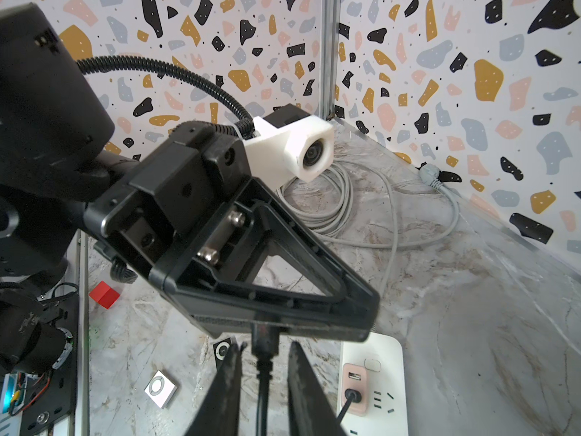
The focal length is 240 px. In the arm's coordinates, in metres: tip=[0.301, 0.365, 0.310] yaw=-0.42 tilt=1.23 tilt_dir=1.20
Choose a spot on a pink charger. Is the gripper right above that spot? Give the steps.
Pink charger: pixel (354, 385)
Going straight down, the gripper lands at: (266, 355)
Gap right in the picture ≈ 0.068 m
Gap up in the picture ≈ 0.030 m, ignoring height (the point only appears below the landing spot because of the viewpoint)
Picture right, in the arm's axes = (cos(yaw), sin(yaw)) = (cos(-0.42), sin(-0.42)) = (0.913, -0.408)
Picture up, in the arm's axes = (-sin(yaw), cos(yaw)) = (0.408, 0.913)
Move = gap right × picture right + gap up × picture up = 0.068 × (0.913, -0.408) + 0.030 × (0.408, 0.913) = (0.074, 0.000) m
Goal = tip + move = (0.301, 0.365) + (0.074, 0.000) = (0.375, 0.365) m
Length of the move = √(0.074² + 0.000²) = 0.074 m
Lined up (within 0.02 m)? 0.074 ≥ 0.02, so no
